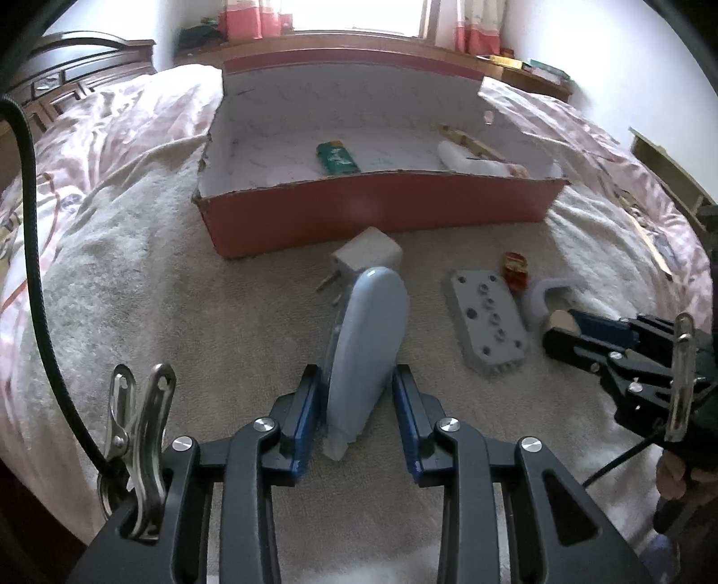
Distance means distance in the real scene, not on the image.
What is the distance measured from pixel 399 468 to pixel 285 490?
0.052 m

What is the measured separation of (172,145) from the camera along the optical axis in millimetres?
212

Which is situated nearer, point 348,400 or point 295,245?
point 348,400

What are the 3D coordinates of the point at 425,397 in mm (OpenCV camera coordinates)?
(24, 35, 95)

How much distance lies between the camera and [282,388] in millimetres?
121

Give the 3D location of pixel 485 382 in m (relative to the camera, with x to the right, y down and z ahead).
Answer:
(0.066, 0.042, 0.131)

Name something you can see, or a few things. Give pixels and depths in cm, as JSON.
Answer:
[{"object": "white plug adapter", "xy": [366, 256], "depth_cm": 13.4}, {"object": "wooden clip", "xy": [467, 139], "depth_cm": 20.6}, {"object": "green lighter", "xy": [337, 157], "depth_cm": 19.3}, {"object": "red box", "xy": [382, 211], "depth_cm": 15.2}, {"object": "white bottle", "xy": [467, 162], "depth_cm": 19.9}]

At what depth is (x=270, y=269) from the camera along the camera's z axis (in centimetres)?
15.2

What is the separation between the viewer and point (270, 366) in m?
0.125

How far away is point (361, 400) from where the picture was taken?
0.342 ft

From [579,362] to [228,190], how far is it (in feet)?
0.845

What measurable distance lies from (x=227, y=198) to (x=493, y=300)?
0.504ft

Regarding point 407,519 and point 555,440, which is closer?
point 407,519

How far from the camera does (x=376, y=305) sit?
0.108m

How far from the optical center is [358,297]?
0.105 metres

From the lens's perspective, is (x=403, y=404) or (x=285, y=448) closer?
(x=285, y=448)

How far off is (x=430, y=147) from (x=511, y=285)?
0.559ft

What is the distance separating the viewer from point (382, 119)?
0.821ft
